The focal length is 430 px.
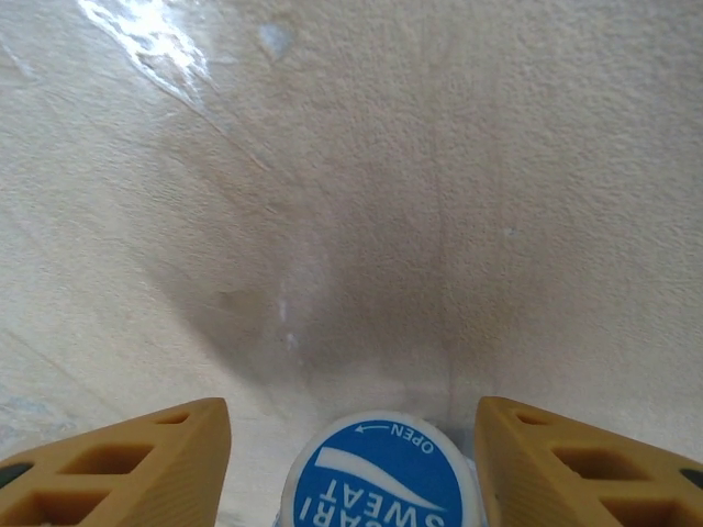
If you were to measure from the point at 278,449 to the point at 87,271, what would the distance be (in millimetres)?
78

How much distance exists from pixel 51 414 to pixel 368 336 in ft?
0.330

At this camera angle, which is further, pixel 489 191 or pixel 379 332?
pixel 379 332

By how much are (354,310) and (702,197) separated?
0.056m

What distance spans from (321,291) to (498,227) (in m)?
0.032

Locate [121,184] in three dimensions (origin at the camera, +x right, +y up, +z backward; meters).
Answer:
(-0.035, 0.012, -0.065)

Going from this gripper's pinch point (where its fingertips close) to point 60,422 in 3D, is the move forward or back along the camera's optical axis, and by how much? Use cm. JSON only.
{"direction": "forward", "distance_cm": 3.2}

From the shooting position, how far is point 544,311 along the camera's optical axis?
0.256 ft

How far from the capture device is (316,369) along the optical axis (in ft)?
0.318

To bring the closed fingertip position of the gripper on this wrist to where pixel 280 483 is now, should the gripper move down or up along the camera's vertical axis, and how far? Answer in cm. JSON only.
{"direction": "down", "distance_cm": 4.3}

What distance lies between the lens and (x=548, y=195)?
0.061m

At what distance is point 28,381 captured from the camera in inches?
4.35

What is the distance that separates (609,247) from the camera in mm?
67

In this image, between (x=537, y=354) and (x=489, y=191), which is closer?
(x=489, y=191)

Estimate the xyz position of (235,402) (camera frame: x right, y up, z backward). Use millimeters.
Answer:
(-29, -36, -110)

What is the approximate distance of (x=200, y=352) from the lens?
0.313ft

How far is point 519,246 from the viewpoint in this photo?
0.224 feet

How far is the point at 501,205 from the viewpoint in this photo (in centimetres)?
6.3

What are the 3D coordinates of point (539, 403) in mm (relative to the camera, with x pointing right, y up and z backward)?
(45, -33, -100)

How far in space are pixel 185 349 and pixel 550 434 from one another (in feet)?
0.245

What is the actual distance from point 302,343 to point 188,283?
2.6 centimetres

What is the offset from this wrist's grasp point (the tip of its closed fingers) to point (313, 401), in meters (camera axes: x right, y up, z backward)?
(-0.009, -0.001, -0.013)

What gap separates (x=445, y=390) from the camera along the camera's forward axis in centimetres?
9.9

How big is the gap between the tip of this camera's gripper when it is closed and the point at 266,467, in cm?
6.2
